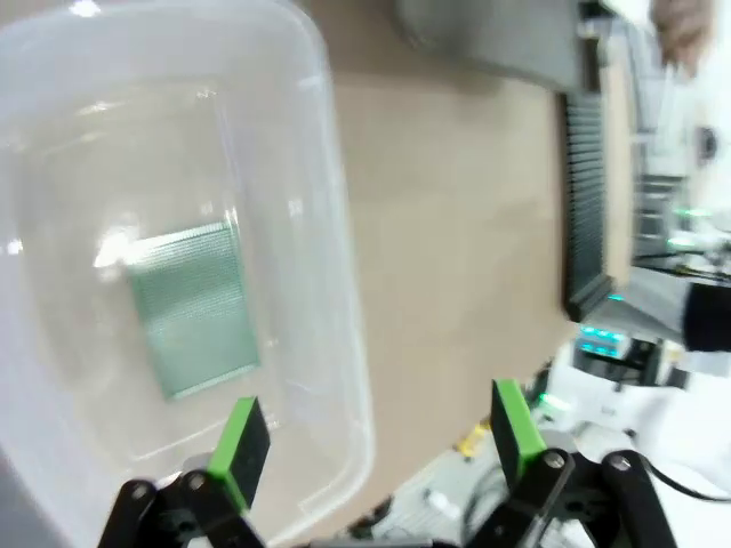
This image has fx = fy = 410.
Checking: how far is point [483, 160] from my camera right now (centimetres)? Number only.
46.8
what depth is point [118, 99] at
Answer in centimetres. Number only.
22.5
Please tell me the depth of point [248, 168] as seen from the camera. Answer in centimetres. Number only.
29.7
